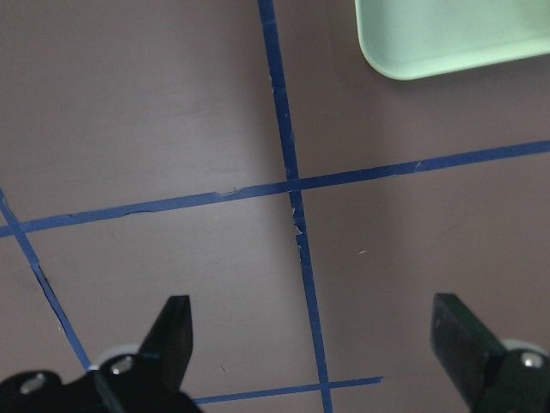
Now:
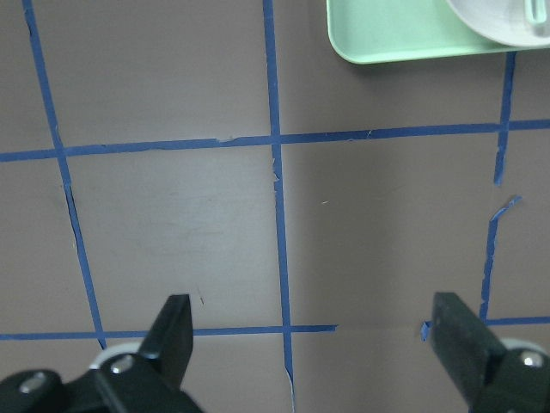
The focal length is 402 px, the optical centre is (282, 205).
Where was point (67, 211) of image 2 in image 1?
[42, 292]
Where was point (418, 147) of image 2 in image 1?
[484, 176]
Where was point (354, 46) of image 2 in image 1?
[395, 54]
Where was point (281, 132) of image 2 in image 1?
[300, 176]
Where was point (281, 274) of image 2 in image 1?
[314, 334]
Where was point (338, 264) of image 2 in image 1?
[382, 317]
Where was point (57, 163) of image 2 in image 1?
[15, 241]
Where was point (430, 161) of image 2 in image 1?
[499, 191]
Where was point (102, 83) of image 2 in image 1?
[51, 139]
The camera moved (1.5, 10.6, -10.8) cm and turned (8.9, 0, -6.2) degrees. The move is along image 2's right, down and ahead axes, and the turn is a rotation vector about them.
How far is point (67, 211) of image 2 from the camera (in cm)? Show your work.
Match in image 1: (42, 292)
Lens distortion: small
Without the rotation = (42, 292) rotated by (-8.9, 0, 6.2) degrees = (20, 332)
Shift in y = 332 - 211 = 121 px
Pixels from centre = 332 - 205 = 127 px
Depth = (focal length × move down - pixels from centre × move ahead) / shift = (402 × 10.6 - 127 × (-10.8)) / 121 = (4261.2 - (-1371.6)) / 121 = 5632.8 / 121 = 46.6 cm
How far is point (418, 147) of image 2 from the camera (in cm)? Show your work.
Match in image 1: (484, 176)
Lens distortion: small
Without the rotation = (484, 176) rotated by (-8.9, 0, 6.2) degrees = (484, 261)
Shift in y = 261 - 147 = 114 px
Pixels from centre = 261 - 205 = 56 px
Depth = (focal length × move down - pixels from centre × move ahead) / shift = (402 × 10.6 - 56 × (-10.8)) / 114 = (4261.2 - (-604.8)) / 114 = 4866 / 114 = 42.7 cm
